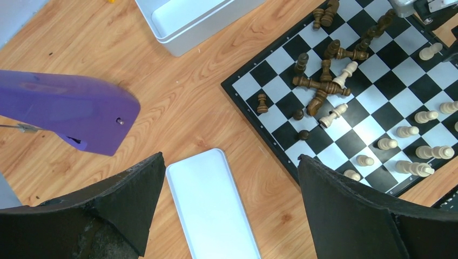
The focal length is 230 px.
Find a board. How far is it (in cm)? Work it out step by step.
Location: (401, 86)
Edges: (282, 163), (439, 39)
Span in pixels = √((439 - 282)² + (163 - 39)²) = 200 px
Actual span ≈ 27.9 cm
Distance = focal length × actual span / span in pixels = 230 × 27.9 / 200 = 32.1 cm
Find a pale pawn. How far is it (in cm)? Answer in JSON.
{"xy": [425, 116], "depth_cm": 30.2}
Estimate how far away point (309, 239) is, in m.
0.341
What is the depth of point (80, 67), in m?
0.426
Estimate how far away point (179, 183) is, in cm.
37.5
